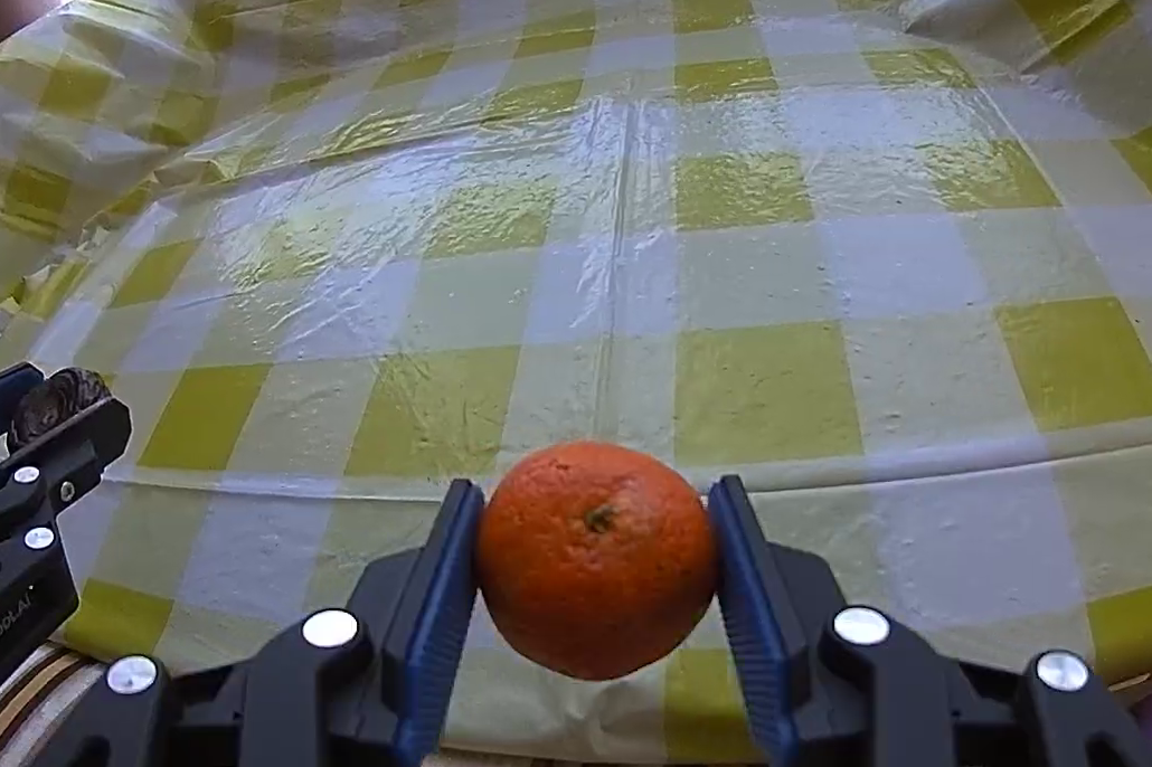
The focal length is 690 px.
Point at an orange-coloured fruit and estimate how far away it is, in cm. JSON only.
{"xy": [598, 569], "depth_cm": 9.8}
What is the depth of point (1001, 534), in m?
0.159
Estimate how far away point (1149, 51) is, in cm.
25.0
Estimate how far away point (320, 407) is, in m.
0.246
